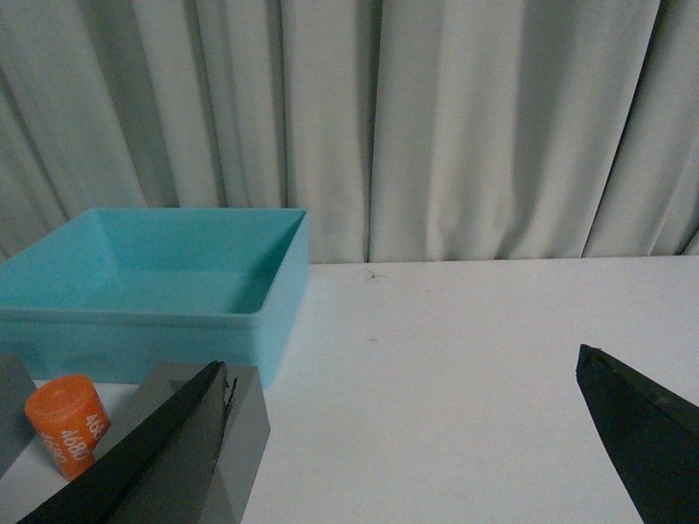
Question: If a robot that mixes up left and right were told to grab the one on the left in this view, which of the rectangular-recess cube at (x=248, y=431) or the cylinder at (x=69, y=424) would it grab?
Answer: the rectangular-recess cube

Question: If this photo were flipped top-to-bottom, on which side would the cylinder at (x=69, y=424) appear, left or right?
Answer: left

